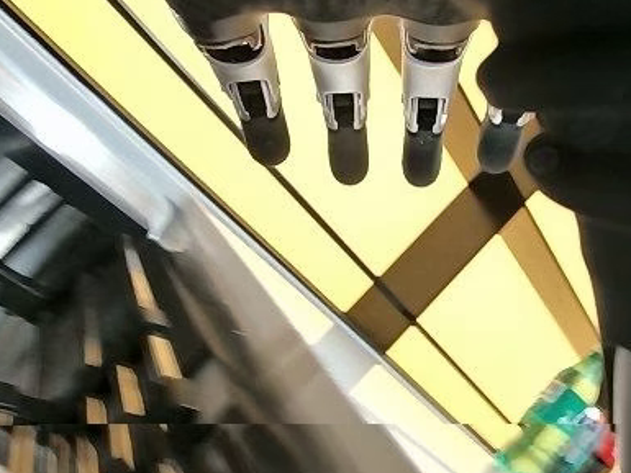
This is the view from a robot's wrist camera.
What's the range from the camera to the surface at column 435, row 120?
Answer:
about 160 mm
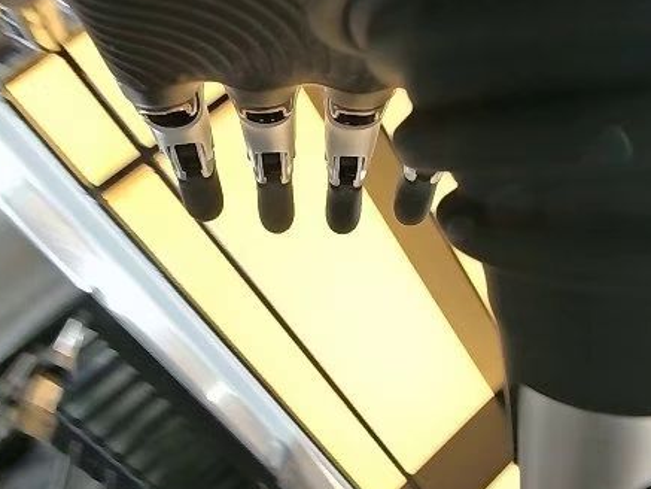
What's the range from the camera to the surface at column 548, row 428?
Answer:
about 75 mm
